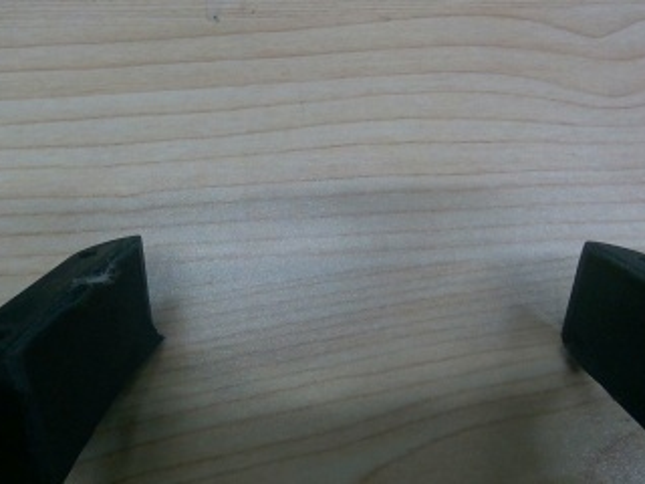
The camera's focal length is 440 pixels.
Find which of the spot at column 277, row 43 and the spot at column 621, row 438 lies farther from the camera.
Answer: spot at column 277, row 43
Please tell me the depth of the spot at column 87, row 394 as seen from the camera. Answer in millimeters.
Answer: 67
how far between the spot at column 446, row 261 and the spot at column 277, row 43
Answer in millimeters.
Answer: 87
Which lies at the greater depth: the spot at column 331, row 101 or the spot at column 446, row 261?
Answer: spot at column 331, row 101
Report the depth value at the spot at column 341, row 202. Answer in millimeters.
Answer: 114
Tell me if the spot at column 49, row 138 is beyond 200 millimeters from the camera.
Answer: No.
